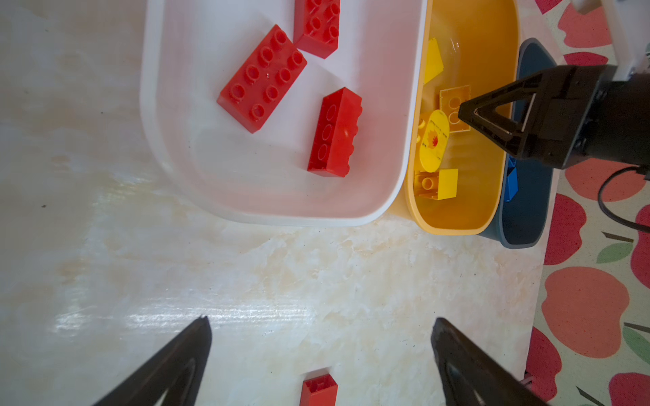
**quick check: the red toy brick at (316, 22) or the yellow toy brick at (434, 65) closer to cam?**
The red toy brick.

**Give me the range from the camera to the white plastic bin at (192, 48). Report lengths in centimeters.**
~15.1 centimetres.

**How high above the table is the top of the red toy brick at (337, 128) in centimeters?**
~3.4 centimetres.

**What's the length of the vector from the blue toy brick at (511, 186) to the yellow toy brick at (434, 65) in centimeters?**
~23.9 centimetres.

